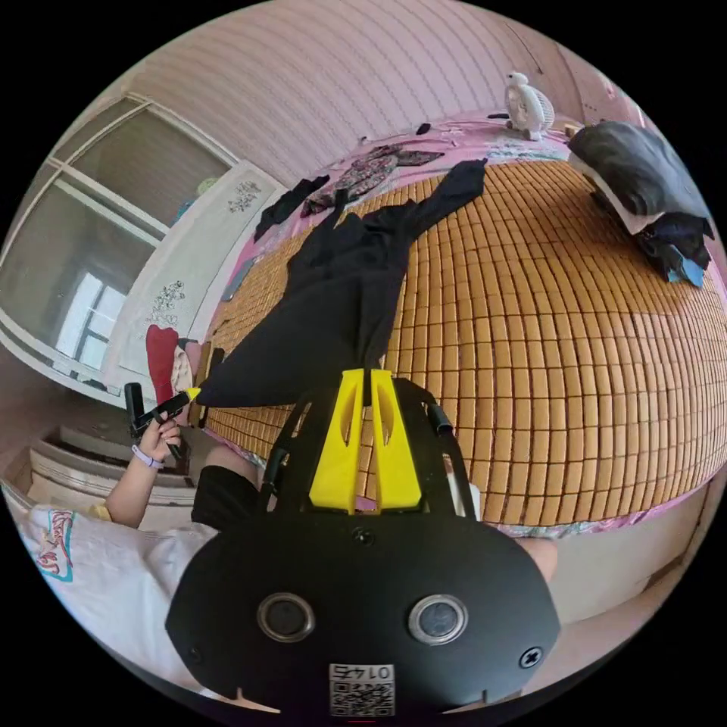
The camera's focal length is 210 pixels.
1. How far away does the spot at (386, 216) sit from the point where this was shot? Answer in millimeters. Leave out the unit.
431
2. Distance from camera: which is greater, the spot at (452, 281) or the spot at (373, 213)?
spot at (373, 213)
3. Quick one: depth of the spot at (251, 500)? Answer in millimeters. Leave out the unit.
394
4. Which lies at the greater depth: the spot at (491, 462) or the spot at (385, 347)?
spot at (385, 347)
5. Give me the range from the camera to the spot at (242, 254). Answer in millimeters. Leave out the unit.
1057
